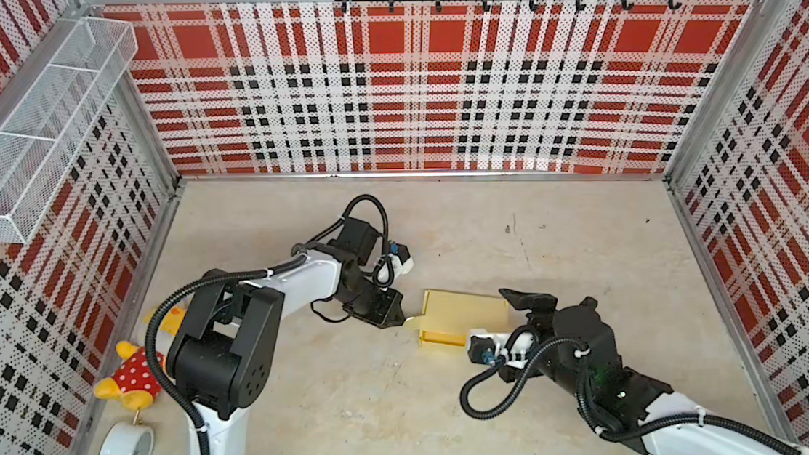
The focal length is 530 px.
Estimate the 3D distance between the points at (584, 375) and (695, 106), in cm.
77.1
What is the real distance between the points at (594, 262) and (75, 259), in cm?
97.4
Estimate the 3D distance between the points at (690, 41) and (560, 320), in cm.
68.7
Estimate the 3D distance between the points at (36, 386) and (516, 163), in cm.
103.2
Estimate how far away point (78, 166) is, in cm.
94.3
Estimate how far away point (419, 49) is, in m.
1.034
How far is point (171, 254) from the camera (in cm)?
111.0
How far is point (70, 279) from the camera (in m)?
0.908
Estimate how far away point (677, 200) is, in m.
1.245
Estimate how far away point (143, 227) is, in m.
1.172
